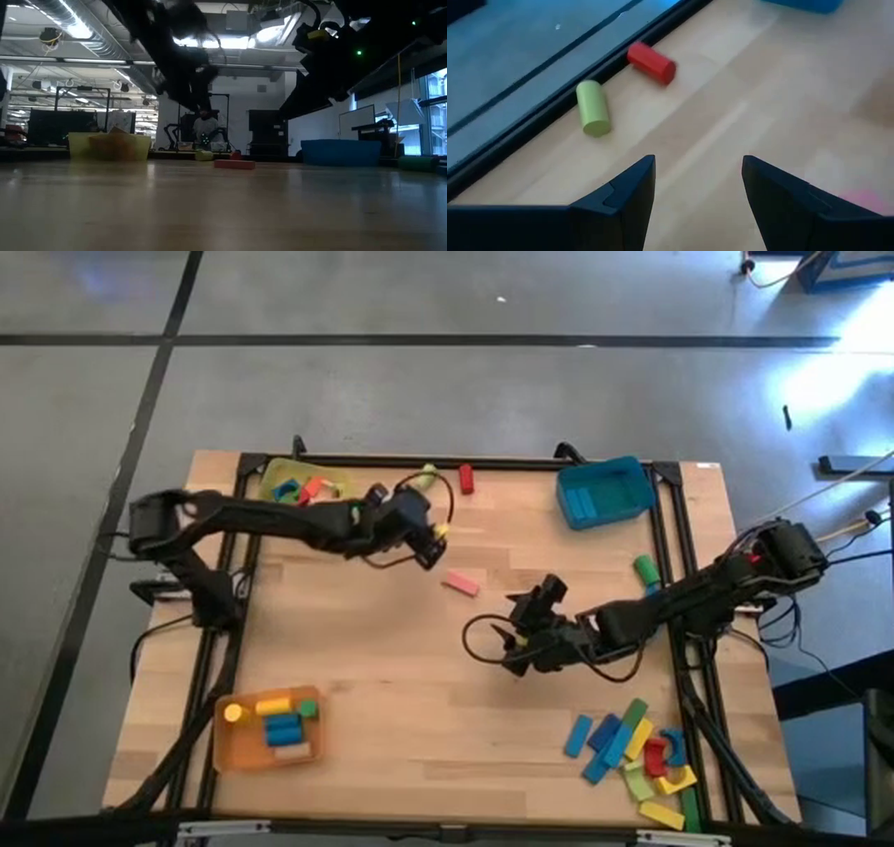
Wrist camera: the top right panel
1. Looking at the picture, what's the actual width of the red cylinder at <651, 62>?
30 millimetres
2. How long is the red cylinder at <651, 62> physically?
67 millimetres
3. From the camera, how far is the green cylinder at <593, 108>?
246 millimetres
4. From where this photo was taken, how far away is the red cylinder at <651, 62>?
269 millimetres
